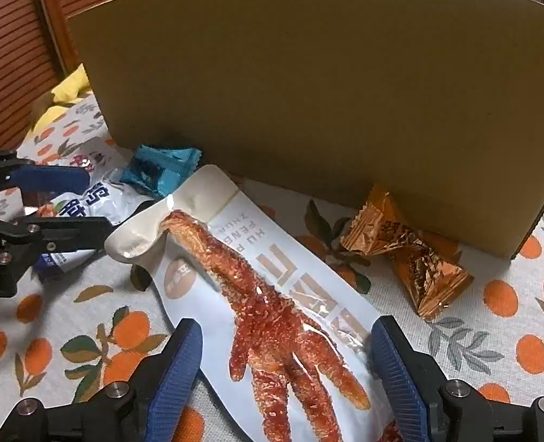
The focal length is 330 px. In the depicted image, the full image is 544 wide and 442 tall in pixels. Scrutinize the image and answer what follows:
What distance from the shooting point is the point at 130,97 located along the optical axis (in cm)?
20.2

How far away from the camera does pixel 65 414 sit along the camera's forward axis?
62 mm

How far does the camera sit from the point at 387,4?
9.1 cm

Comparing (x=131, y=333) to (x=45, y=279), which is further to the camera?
(x=45, y=279)

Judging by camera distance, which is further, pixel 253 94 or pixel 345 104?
pixel 253 94

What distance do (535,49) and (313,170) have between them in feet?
0.398

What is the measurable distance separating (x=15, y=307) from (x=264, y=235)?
160 millimetres

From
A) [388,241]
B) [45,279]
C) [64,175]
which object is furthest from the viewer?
[64,175]

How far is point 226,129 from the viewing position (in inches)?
7.06

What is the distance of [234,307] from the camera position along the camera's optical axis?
124 mm

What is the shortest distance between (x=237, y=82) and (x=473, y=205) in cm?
12.5

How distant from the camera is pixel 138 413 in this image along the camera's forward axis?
0.066 meters

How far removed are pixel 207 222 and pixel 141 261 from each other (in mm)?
36

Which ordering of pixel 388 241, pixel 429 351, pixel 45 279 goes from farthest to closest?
pixel 45 279
pixel 388 241
pixel 429 351

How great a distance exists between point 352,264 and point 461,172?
0.065 m

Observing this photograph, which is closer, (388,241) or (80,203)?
(388,241)

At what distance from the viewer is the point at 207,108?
0.571 ft

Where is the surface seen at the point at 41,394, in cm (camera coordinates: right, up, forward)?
(-11.2, -8.0, 11.3)

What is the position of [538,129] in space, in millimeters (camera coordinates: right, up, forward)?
(97, 36, 89)

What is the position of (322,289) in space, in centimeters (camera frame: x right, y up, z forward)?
(2.0, -2.7, 12.8)

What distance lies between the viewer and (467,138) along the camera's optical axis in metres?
0.110

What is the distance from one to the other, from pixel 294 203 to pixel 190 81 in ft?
0.292

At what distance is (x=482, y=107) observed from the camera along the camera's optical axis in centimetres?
9.8
